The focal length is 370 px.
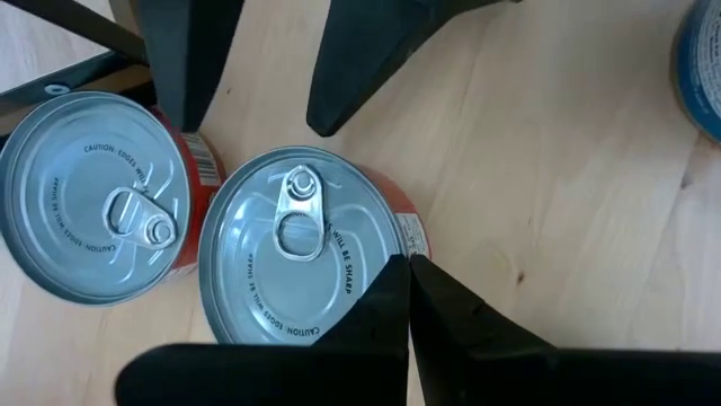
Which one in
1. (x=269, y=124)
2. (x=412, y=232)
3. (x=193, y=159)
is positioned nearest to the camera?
(x=412, y=232)

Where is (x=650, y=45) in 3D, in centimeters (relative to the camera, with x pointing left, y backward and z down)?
(-11.7, -14.7, -6.6)

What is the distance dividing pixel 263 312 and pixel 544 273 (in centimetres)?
11.5

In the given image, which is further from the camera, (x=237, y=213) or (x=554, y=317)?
(x=554, y=317)

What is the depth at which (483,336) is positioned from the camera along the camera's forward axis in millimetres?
61

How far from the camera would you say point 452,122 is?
0.510ft

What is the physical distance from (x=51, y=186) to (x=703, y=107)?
248mm

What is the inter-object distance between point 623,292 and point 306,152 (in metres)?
0.142

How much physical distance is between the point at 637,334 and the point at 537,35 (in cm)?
13.2

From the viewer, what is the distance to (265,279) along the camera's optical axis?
123mm

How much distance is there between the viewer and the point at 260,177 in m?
0.123

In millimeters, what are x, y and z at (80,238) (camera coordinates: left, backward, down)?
(112, -143, 12)

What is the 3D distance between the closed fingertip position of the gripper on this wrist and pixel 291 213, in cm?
3.9

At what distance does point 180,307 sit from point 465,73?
166 mm

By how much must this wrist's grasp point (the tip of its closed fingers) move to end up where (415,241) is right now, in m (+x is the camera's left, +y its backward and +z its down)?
(-0.007, -0.010, -0.008)

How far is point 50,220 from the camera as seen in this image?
14.3 centimetres

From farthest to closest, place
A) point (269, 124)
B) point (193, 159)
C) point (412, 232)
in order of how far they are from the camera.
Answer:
point (269, 124)
point (193, 159)
point (412, 232)

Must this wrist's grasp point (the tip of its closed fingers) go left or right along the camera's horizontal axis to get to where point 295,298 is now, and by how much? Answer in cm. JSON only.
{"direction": "left", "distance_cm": 3.2}

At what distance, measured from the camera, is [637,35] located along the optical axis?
0.148 metres

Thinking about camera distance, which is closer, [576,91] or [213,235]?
[213,235]

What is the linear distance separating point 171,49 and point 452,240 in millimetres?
123

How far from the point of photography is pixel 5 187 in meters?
0.139

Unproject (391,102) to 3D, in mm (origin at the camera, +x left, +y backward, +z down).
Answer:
(-12, -157, -45)

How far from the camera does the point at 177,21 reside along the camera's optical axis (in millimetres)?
70

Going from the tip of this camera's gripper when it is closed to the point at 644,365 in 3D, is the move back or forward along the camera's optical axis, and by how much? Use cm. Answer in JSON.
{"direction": "back", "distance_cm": 7.5}

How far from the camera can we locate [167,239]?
0.446ft
